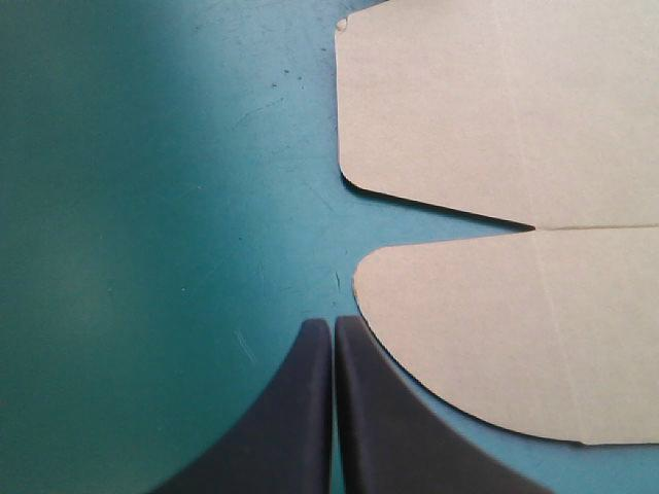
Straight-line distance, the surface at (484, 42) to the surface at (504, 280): 16.4 cm.
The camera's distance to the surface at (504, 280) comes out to 24.5 cm.
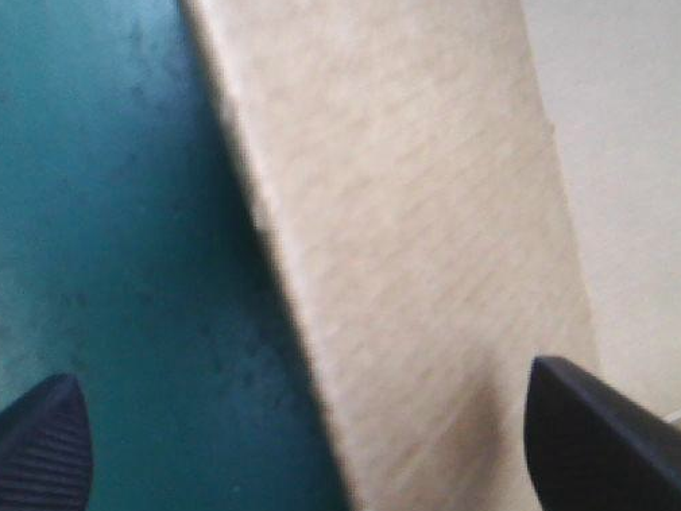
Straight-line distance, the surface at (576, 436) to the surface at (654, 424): 1.2 cm.
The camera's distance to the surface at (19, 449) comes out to 9.1 cm.
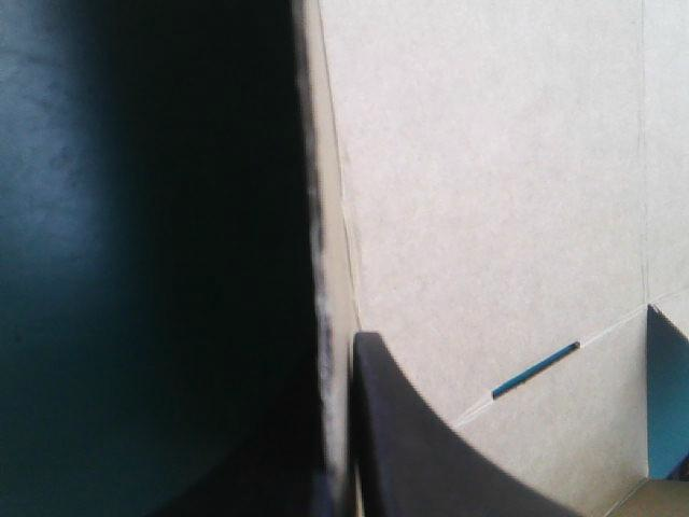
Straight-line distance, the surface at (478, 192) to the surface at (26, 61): 14.8 cm.
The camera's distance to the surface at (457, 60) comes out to 19.1 cm.
